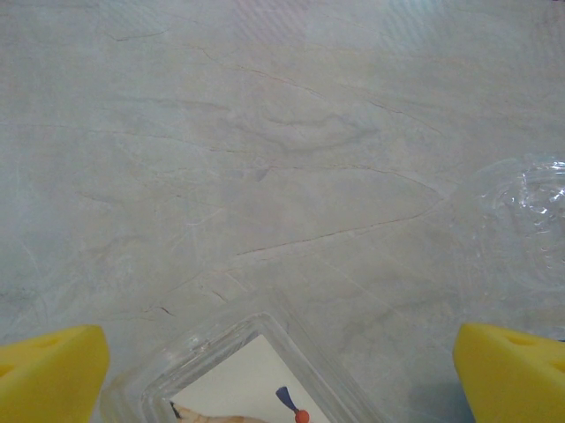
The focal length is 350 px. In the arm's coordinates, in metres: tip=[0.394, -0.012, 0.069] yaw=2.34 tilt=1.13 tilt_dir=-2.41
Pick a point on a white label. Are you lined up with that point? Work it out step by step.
White label: pixel (222, 388)
Where the gripper would land if lowered straight down: (280, 343)
Error right in the image ≈ -0.014 m
Error up in the image ≈ -0.013 m
Image right, in the arm's axes = (cos(yaw), sin(yaw)) = (cos(2.34), sin(2.34)) = (-0.696, 0.718)
Image up, in the arm's axes = (-sin(yaw), cos(yaw)) = (-0.718, -0.696)
Move = error right · image right + error up · image up = -0.014 · (-0.696, 0.718) + (-0.013) · (-0.718, -0.696) = (0.019, -0.001) m
Goal = tip + move = (0.394, -0.012) + (0.019, -0.001) = (0.413, -0.013) m
Distance to move = √(0.019² + (-0.001)²) = 0.019 m
Lined up (within 0.02 m)? 0.019 < 0.02, so yes
